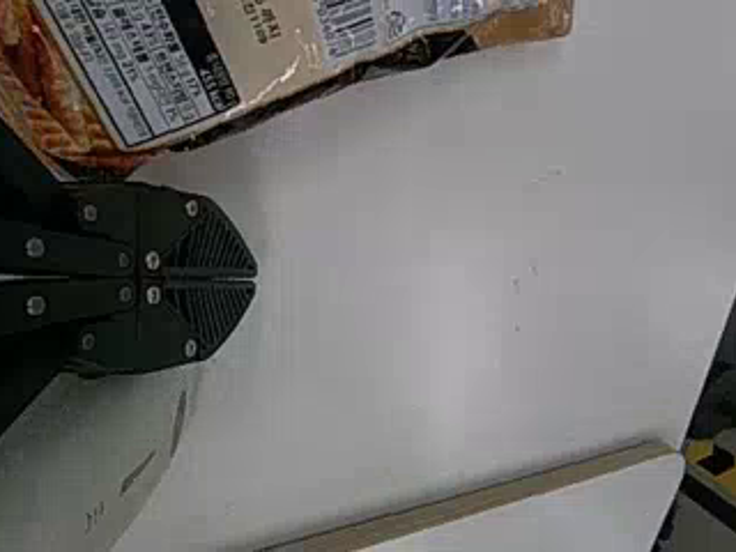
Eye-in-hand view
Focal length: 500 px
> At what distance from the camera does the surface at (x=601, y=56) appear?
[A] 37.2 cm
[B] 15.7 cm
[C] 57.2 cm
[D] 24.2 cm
D
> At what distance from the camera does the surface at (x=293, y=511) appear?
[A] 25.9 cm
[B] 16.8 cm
A
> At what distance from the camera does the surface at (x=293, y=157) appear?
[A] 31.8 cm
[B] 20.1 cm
B
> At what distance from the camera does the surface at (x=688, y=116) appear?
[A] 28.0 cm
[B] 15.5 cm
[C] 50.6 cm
A
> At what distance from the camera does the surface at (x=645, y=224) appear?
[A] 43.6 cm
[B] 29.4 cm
B
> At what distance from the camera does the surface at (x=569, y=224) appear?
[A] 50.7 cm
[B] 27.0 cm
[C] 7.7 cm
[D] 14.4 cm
B
